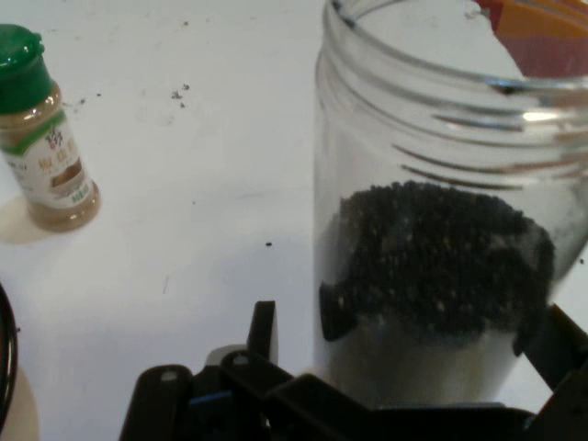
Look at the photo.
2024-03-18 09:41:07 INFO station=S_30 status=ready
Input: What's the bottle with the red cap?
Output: Its cap is green, not red.
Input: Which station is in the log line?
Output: The station is S_30.
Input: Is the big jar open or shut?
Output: Open, with no lid on.
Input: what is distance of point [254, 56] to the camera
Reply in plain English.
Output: Its depth is about 410 mm.
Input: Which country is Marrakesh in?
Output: Morocco
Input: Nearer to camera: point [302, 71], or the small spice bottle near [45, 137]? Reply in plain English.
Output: It looks like the small spice bottle near [45, 137] is nearer.
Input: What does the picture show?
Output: A black gripper is at a clear jar with dark granules in it, on a white surface with a small green-capped bottle nearby.
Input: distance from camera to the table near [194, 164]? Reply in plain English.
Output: It's roughly 334 mm from the lens.
